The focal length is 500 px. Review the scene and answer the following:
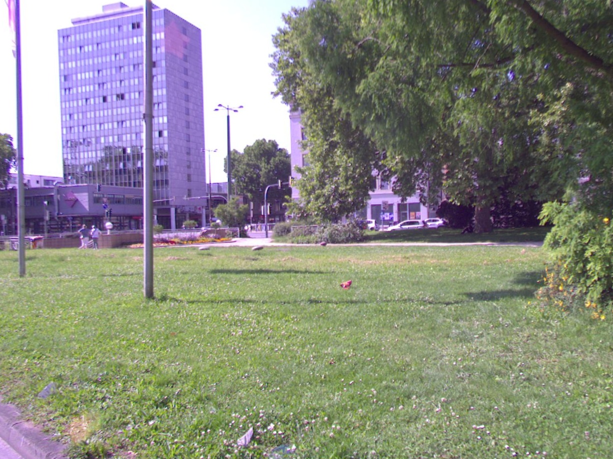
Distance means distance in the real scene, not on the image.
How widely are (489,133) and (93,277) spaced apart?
33.5 feet

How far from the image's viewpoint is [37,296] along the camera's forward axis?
9.79 meters

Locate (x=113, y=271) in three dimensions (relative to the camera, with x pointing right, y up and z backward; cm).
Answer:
(-516, -110, -1388)

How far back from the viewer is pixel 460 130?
11722mm

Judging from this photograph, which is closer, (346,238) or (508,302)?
(508,302)

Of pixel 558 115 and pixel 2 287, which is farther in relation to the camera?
pixel 558 115

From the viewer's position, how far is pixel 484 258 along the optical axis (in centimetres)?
1429

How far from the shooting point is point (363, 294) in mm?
8447

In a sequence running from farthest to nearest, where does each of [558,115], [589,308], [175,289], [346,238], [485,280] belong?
[346,238], [558,115], [175,289], [485,280], [589,308]

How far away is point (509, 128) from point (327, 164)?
81.7 ft

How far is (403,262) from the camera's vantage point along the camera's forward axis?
14263 mm

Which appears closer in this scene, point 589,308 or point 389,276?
point 589,308

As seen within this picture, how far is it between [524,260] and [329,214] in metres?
20.7

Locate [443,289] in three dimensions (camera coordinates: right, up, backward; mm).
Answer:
(2353, -999, -8380)

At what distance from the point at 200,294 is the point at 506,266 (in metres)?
7.31

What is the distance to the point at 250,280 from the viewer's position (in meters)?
10.9

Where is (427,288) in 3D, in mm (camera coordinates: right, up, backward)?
(2167, -1015, -8763)

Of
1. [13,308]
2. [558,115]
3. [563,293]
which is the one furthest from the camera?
[558,115]

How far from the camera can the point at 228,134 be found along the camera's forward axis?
50.6 m

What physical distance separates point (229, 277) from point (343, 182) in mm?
19828

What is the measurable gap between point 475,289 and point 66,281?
9.50 meters

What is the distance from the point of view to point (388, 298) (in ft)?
25.7

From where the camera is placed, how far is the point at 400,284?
30.3 feet
